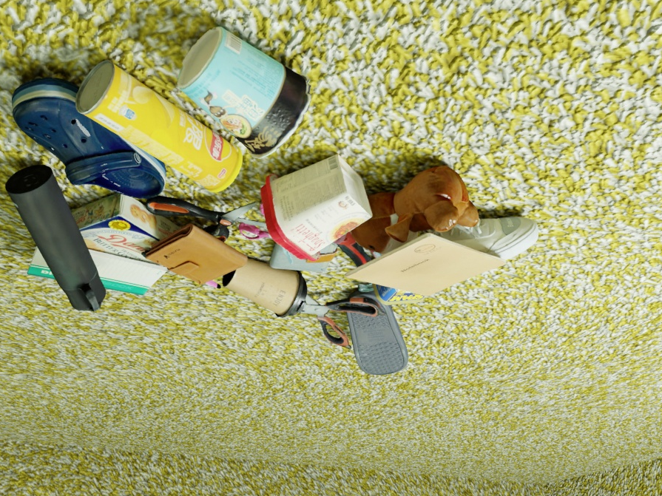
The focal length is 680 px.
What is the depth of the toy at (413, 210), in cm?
98.0
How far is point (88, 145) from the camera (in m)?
0.824
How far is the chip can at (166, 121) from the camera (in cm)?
83.6
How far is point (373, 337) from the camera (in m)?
1.362
